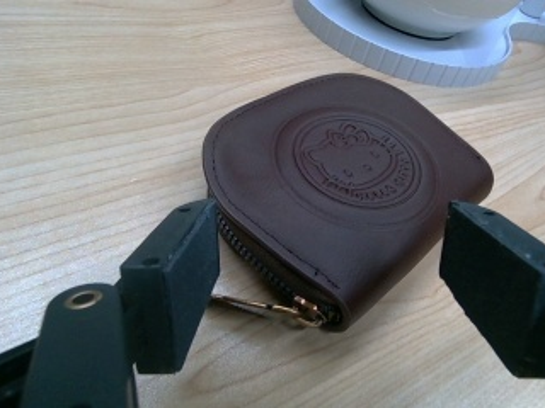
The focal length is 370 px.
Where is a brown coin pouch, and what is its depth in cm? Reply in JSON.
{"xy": [338, 167], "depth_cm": 13.6}
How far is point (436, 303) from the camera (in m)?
0.139
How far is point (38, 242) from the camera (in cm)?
12.2
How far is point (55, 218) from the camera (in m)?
0.128
